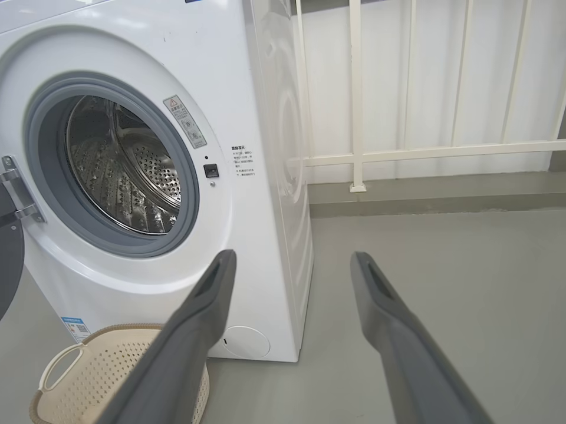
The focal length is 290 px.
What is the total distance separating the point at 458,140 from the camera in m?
1.14

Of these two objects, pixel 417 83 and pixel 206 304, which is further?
pixel 417 83

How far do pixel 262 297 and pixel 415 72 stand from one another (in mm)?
1038

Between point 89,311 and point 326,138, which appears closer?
point 89,311

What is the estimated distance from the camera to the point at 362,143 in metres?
1.25

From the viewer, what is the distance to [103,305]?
2.034 feet

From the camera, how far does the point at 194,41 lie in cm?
35.9

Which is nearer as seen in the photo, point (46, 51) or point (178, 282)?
point (46, 51)

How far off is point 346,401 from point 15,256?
0.67 metres

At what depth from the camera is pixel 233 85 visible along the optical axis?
37.5 cm

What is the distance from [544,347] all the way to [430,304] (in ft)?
0.76

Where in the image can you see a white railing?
(438,152)

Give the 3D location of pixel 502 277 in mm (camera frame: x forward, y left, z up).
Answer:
(785, -604, -180)

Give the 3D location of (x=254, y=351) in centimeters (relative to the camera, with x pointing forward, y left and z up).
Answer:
(60.0, 5.9, -29.0)

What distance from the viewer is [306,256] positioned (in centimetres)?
78.6

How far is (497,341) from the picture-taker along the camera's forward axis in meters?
0.61

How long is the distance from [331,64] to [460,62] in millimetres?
470

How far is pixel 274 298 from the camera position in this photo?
1.716ft
